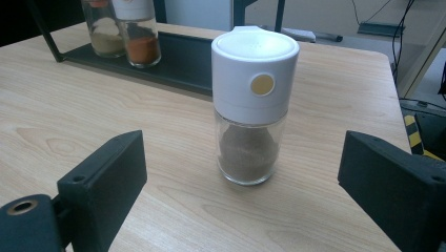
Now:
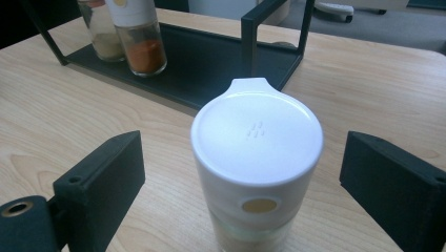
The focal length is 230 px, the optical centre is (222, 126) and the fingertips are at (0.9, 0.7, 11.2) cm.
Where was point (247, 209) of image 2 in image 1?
[254, 90]
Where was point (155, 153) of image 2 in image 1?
[156, 122]
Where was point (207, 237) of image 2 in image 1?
[211, 174]
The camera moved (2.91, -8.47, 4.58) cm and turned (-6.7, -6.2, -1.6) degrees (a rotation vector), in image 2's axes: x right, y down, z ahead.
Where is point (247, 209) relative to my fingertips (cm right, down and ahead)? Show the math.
In image 1: (254, 90)
Lens distortion: small
Without the rotation = (254, 90) rotated by (6.7, 6.2, 1.6) degrees = (283, 62)
Disparity in y = 62 - 209 = -147 px
Pixels from centre = 62 - 126 = -64 px
Depth = (focal length * move down - pixels from centre * move ahead) / disparity = (230 * (-8.47) - (-64) * 4.58) / (-147) = (-1948.1 - (-293.12)) / (-147) = -1654.98 / (-147) = 11.3 cm
Right of the camera = (x - centre x) * depth / focal length = (247 - 222) * 11.3 / 230 = 1.2 cm
Down from the camera = (y - centre y) * depth / focal length = (209 - 126) * 11.3 / 230 = 4.1 cm
Offset = (right, down, depth) - fingertips = (1.2, 4.1, 11.3) - (0.9, 0.7, 11.2) = (0.3, 3.4, 0.1) cm
Between the fingers? no
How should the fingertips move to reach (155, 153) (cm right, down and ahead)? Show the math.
In image 1: (156, 122)
Lens distortion: small
Without the rotation = (156, 122) rotated by (6.7, 6.2, 1.6) degrees = (182, 94)
Disparity in y = 94 - 153 = -59 px
Pixels from centre = 94 - 126 = -32 px
Depth = (focal length * move down - pixels from centre * move ahead) / disparity = (230 * (-8.47) - (-32) * 4.58) / (-59) = (-1948.1 - (-146.56)) / (-59) = -1801.54 / (-59) = 30.5 cm
Right of the camera: about -9.0 cm
Down from the camera: about 3.7 cm
Offset = (right, down, depth) - fingertips = (-9.0, 3.7, 30.5) - (0.9, 0.7, 11.2) = (-9.9, 3.0, 19.3) cm
Between the fingers? no
